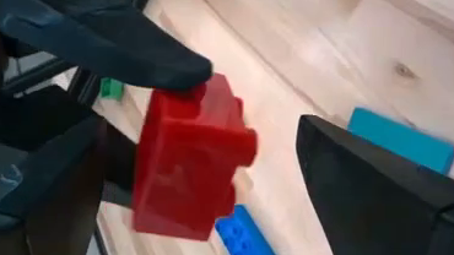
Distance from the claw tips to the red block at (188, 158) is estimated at 0.028 m.
